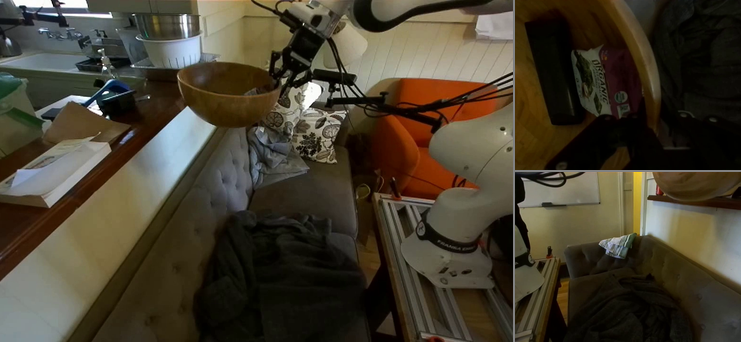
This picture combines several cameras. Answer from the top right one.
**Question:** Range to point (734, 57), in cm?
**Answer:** about 67.1 cm

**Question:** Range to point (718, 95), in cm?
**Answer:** about 72.6 cm

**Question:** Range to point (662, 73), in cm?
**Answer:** about 74.5 cm

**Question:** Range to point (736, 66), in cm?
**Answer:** about 68.0 cm

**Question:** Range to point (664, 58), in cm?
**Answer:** about 71.9 cm

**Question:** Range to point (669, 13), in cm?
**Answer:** about 68.6 cm

